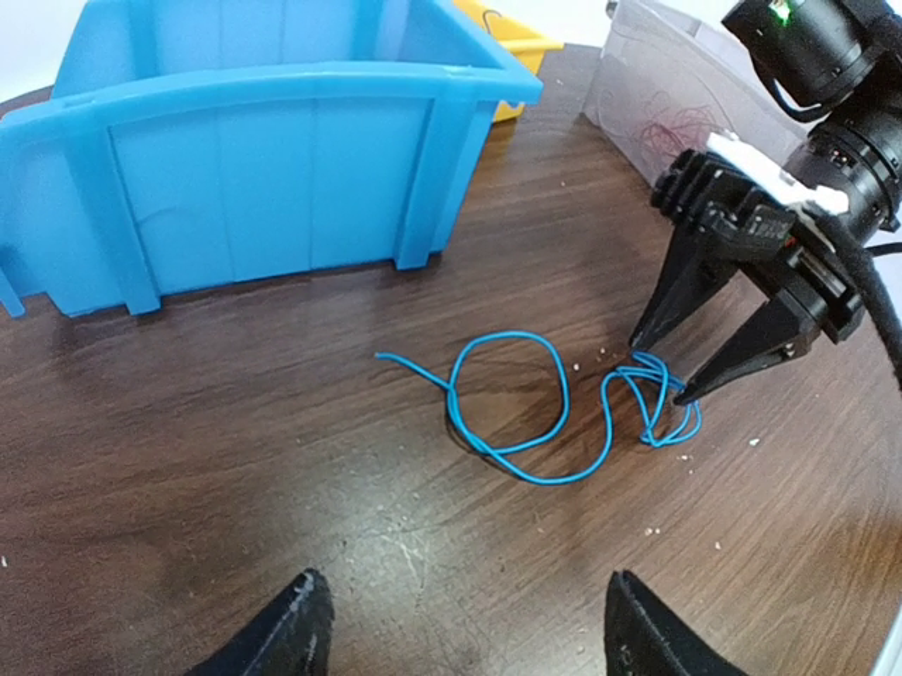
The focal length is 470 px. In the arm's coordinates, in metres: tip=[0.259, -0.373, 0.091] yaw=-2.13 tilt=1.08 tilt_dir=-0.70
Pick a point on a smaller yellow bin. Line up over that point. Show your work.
Smaller yellow bin: pixel (522, 41)
Spot straight below the gripper: (409, 618)
Error right in the image ≈ 0.035 m
Error up in the image ≈ 0.343 m
Image right, in the arm's axes = (cos(yaw), sin(yaw)) = (cos(-2.13), sin(-2.13)) = (-0.531, -0.848)
Image up, in the arm's axes = (-sin(yaw), cos(yaw)) = (0.848, -0.531)
Move = error right × image right + error up × image up = 0.035 × (-0.531, -0.848) + 0.343 × (0.848, -0.531) = (0.272, -0.212) m
Target = tip + move = (0.259, -0.373) + (0.272, -0.212) = (0.531, -0.585) m
Length of the move = √(0.272² + (-0.212)²) = 0.345 m
Lined up before the move (within 0.02 m)? 0.345 ≥ 0.02, so no
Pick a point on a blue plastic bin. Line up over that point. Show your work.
Blue plastic bin: pixel (217, 141)
Spot straight below the gripper: (409, 618)
Error right in the image ≈ -0.097 m
Error up in the image ≈ 0.133 m
Image right, in the arm's axes = (cos(yaw), sin(yaw)) = (cos(-2.13), sin(-2.13)) = (-0.531, -0.848)
Image up, in the arm's axes = (-sin(yaw), cos(yaw)) = (0.848, -0.531)
Move = error right × image right + error up × image up = -0.097 × (-0.531, -0.848) + 0.133 × (0.848, -0.531) = (0.164, 0.012) m
Target = tip + move = (0.259, -0.373) + (0.164, 0.012) = (0.423, -0.361) m
Length of the move = √(0.164² + 0.012²) = 0.164 m
Lined up before the move (within 0.02 m)? 0.164 ≥ 0.02, so no
